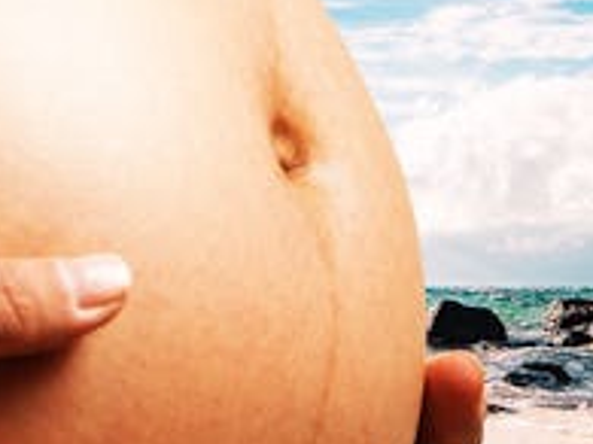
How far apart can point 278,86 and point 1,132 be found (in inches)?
10.8

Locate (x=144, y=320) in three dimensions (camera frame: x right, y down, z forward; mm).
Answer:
(-103, 69, 863)

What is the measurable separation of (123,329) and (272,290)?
0.13 m

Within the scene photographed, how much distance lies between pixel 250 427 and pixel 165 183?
0.19 meters

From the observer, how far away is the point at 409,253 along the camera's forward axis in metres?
1.14

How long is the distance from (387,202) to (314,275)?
6.3 inches

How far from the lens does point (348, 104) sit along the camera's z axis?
1140 millimetres

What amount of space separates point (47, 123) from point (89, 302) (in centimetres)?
14

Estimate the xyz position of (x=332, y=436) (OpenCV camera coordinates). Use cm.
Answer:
(3, 17, 97)

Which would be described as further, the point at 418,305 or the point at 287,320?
the point at 418,305

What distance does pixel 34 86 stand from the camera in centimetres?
88

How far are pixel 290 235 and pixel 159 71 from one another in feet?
0.51

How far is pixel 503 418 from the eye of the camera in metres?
9.15

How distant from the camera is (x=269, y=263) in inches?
36.9

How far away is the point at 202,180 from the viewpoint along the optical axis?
3.02ft

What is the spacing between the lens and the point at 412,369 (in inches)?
42.9

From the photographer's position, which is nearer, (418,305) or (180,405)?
(180,405)

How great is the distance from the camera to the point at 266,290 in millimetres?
930

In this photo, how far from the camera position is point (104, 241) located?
34.0 inches

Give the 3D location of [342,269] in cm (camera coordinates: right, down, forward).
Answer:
(4, 4, 101)
